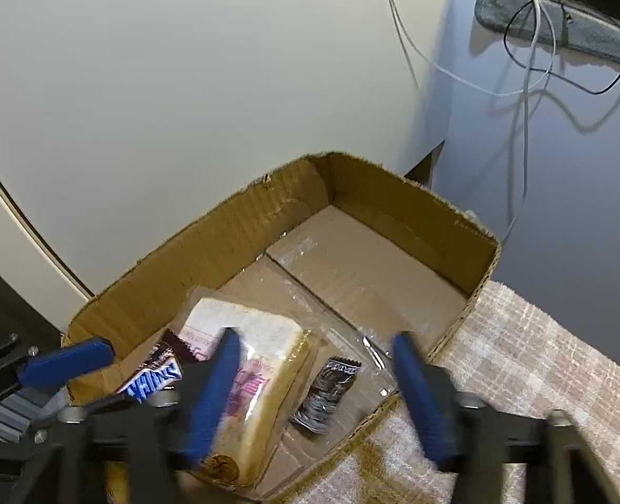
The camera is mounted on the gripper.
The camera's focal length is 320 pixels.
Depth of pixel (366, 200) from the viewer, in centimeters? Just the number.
26
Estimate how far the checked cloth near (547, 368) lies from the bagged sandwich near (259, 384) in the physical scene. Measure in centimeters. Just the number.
19
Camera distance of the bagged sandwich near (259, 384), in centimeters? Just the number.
16
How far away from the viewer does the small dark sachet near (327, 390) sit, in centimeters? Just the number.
18
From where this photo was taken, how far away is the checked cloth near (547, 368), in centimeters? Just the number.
17
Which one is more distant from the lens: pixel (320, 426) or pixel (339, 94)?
pixel (339, 94)
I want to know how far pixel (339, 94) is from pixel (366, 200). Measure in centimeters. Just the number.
15
